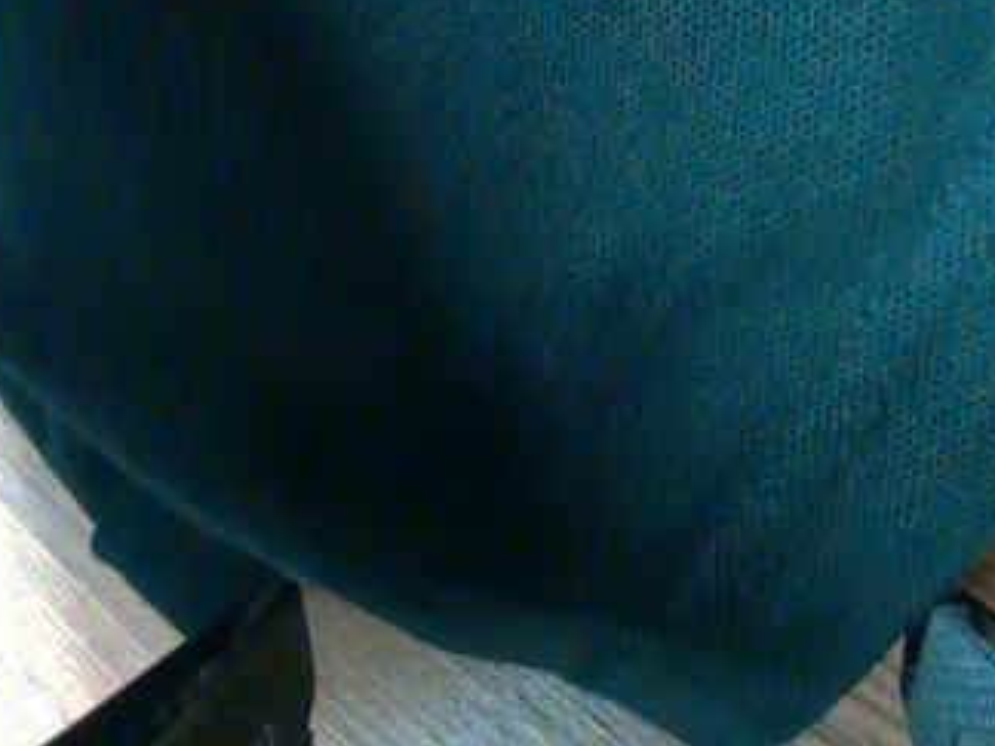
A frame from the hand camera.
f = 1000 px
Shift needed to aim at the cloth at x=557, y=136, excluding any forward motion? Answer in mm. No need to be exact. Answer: 8 mm to the left, 39 mm up
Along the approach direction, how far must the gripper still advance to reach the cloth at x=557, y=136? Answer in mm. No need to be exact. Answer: 34 mm
